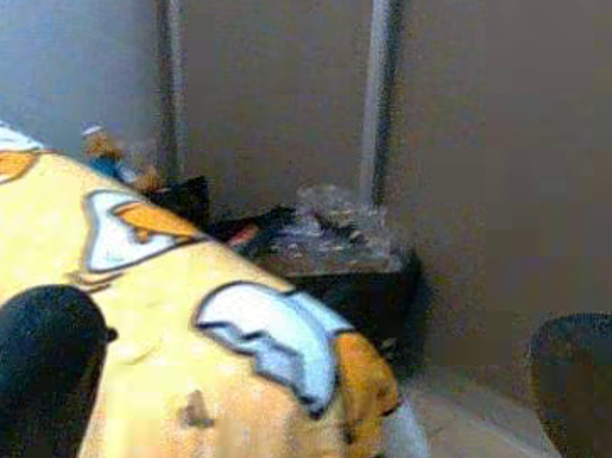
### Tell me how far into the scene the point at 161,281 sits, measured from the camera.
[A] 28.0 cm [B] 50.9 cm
B

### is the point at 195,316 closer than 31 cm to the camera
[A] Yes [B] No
B

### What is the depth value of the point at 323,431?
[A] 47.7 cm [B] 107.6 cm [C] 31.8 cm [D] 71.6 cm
A

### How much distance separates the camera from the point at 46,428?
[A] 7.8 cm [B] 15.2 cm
A

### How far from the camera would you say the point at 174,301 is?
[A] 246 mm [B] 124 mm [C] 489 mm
C

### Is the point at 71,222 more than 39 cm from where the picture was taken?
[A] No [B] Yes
B

